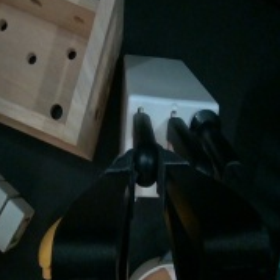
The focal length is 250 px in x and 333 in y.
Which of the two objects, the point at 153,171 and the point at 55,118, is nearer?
the point at 153,171

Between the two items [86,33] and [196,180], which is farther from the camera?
[86,33]

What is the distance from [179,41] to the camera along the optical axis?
33.4 centimetres

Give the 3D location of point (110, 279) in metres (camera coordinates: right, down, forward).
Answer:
(-0.009, 0.030, 0.072)

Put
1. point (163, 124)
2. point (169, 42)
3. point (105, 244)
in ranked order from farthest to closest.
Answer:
point (169, 42), point (163, 124), point (105, 244)

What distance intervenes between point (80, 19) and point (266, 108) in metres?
0.257

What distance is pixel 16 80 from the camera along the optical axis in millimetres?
299

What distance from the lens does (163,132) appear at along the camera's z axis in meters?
0.200

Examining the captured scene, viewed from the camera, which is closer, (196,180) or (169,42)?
(196,180)

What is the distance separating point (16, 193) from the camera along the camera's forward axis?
0.287 m

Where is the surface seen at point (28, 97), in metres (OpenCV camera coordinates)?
(-0.138, -0.039, 0.299)

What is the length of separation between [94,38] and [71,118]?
0.051 meters

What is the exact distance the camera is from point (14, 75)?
299mm

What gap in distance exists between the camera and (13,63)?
0.985ft

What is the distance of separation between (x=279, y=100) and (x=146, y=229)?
0.727ft

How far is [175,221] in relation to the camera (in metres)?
0.118

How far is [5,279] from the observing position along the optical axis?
28.5 cm

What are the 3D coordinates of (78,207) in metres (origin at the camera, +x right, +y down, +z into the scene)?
(-0.021, 0.017, 0.085)

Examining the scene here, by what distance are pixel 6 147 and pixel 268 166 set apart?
1.100ft

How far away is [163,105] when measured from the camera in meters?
0.194

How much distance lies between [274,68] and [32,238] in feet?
1.178

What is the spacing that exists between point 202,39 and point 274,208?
0.191 meters

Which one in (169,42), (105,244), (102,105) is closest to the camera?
(105,244)
